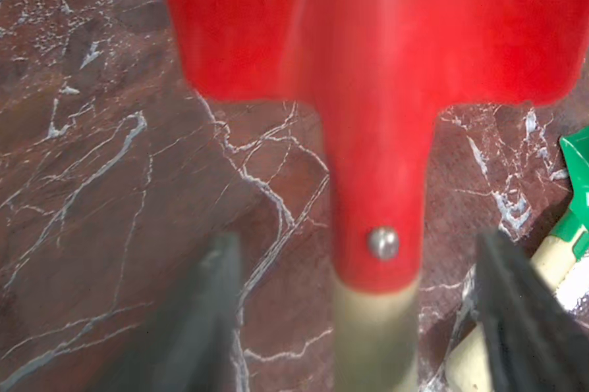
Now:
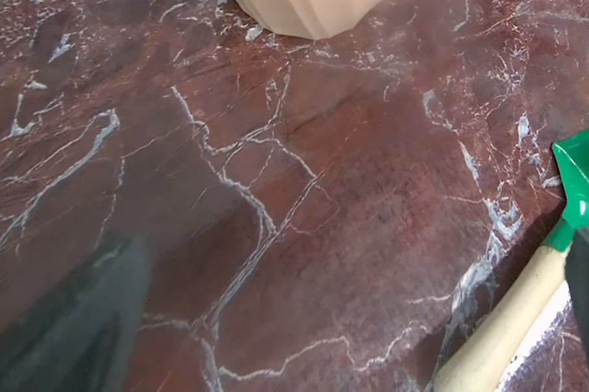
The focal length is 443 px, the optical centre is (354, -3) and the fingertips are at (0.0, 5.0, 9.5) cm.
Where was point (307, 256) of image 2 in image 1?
[324, 246]
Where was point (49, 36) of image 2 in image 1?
[80, 44]
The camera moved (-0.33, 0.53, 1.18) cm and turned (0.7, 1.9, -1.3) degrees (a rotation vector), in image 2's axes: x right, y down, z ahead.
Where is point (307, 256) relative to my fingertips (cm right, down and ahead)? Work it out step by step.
In image 1: (324, 246)
Lens distortion: small
Corrected for the turn = (324, 246) rotated by (-0.7, -1.9, 1.3) degrees = (303, 253)
Disparity in x = 303 − 307 = -4 px, too small to triangulate
Depth by eye ≈ 22.9 cm
Right of the camera ≈ -2.5 cm
Down from the camera ≈ 12.5 cm
From the fingertips = (right, down, depth) − fingertips = (-2.5, 12.5, 22.9) − (0.0, 5.0, 9.5) = (-2.5, 7.5, 13.4) cm
Between the fingers? no
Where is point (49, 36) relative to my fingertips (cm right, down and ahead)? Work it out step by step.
In image 1: (80, 44)
Lens distortion: small
Corrected for the turn = (80, 44) rotated by (-0.7, -1.9, 1.3) degrees = (58, 44)
Disparity in x = 58 − 49 = 9 px, too small to triangulate
Depth by eye ≈ 25.2 cm
Right of the camera = (x − centre x) × depth / focal length = (49 − 354) × 25.2 / 443 = -17.3 cm
Down from the camera = (y − centre y) × depth / focal length = (36 − (-3)) × 25.2 / 443 = 2.2 cm
From the fingertips = (right, down, depth) − fingertips = (-17.3, 2.2, 25.2) − (0.0, 5.0, 9.5) = (-17.3, -2.8, 15.7) cm
Between the fingers? no
